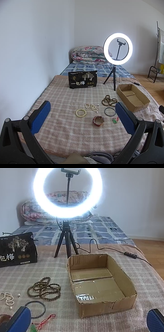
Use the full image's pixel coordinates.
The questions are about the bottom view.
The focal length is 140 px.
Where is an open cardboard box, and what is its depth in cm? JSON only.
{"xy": [128, 281], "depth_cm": 42.6}
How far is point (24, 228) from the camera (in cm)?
123.7
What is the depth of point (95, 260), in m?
0.570
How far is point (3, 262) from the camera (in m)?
0.571
